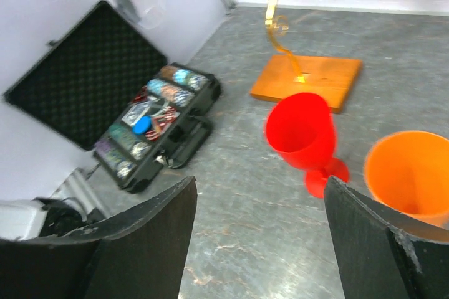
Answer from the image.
Sideways move to line up with the red goblet, please. Use cm. Use signs: + is right.
5.2
Distance the end effector must still advance to draw even with the red goblet in cm?
17.1
